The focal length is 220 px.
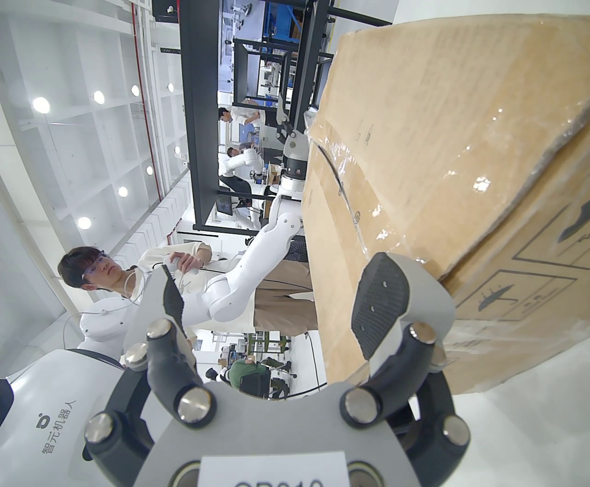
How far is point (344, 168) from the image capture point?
0.187 meters

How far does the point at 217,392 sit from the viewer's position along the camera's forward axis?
0.060 meters

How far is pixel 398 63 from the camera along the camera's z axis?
118 mm

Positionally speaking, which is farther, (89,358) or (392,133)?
(89,358)

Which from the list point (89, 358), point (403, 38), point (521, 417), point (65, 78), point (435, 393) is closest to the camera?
point (435, 393)

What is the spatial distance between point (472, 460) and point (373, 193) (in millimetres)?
282

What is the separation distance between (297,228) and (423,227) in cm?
40.2

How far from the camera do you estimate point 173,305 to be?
95mm

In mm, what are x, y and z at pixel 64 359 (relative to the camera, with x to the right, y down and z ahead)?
(-406, 202, 384)

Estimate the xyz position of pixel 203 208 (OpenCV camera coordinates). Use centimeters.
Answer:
(-31.0, -13.6, 81.1)

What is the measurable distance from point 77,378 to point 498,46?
59.6 cm

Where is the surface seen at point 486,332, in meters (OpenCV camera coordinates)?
(0.096, 0.041, 0.103)

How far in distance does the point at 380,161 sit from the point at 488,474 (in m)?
0.297

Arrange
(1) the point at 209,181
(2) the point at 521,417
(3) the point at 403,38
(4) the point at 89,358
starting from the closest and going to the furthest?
(3) the point at 403,38 < (2) the point at 521,417 < (4) the point at 89,358 < (1) the point at 209,181

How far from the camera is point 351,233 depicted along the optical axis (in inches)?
6.62

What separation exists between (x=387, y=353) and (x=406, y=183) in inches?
3.02

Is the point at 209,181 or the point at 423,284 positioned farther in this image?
the point at 209,181

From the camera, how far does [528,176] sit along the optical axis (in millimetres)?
56

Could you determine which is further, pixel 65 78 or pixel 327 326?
pixel 65 78

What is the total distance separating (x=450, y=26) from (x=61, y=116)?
202.94 inches

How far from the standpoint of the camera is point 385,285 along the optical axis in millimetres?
87

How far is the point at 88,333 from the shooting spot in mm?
458

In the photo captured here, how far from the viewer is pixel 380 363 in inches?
2.96
